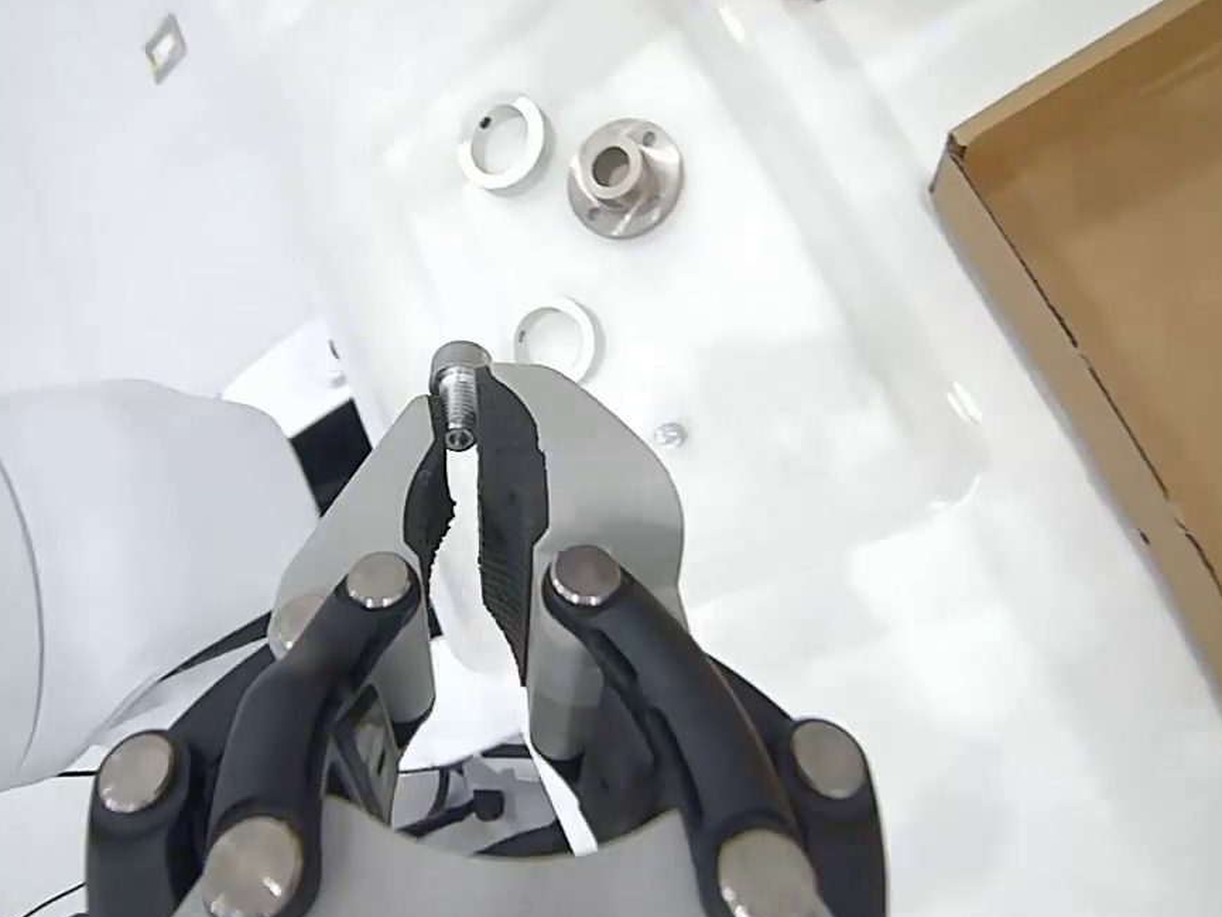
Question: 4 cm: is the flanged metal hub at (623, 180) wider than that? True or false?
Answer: True

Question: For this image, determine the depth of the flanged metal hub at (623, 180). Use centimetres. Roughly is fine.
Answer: ~30 cm

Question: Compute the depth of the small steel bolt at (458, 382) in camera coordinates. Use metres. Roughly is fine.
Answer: ~0.13 m

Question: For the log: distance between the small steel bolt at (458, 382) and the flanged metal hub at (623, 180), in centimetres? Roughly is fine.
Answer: ~21 cm

